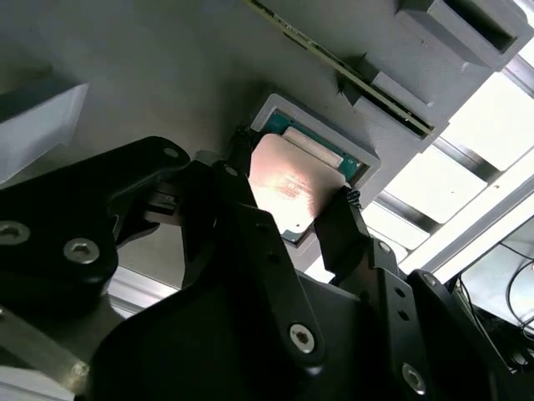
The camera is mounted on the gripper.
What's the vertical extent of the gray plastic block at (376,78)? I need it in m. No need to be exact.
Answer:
0.03 m
